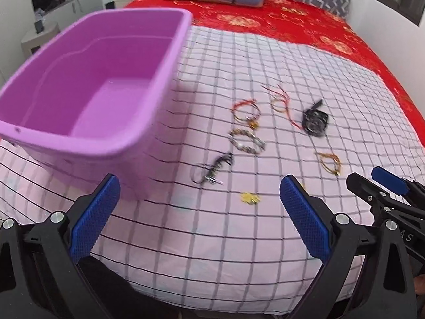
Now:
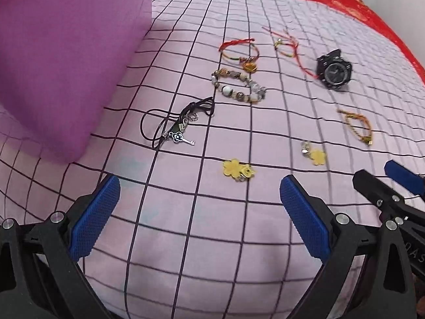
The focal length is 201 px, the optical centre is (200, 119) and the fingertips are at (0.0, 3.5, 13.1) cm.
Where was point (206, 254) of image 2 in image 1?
[235, 247]
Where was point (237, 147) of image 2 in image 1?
[249, 184]
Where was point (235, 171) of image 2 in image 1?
[249, 199]
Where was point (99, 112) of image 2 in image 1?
[156, 164]
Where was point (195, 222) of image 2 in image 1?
[227, 229]
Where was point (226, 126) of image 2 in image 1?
[241, 171]
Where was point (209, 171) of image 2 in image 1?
[233, 199]
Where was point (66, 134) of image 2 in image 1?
[137, 180]
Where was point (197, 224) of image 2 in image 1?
[228, 230]
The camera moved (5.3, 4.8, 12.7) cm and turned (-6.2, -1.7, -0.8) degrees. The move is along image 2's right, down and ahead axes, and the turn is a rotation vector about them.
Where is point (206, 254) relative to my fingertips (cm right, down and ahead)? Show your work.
In image 1: (235, 247)
Lens distortion: too large to triangulate
Estimated depth: about 14.4 cm
Right of the camera: about 0.5 cm
Down from the camera: about 11.6 cm
From the fingertips = (right, down, depth) - fingertips = (0.5, 11.6, 14.4) - (0.0, 3.5, 13.1) = (0.5, 8.1, 1.3) cm
Between the fingers? no
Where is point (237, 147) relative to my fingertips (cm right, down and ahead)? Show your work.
In image 1: (249, 184)
Lens distortion: too large to triangulate
Estimated depth: about 20.6 cm
Right of the camera: about 3.9 cm
Down from the camera: about 3.0 cm
From the fingertips = (right, down, depth) - fingertips = (3.9, 3.0, 20.6) - (0.0, 3.5, 13.1) = (3.9, -0.5, 7.5) cm
Between the fingers? no
